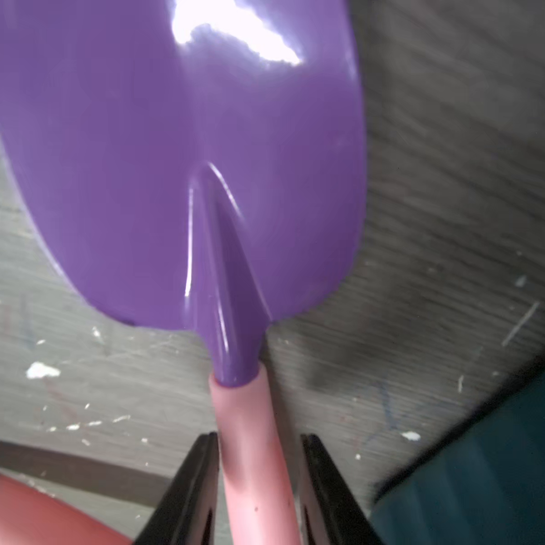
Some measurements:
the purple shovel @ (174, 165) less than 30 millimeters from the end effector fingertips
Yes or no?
no
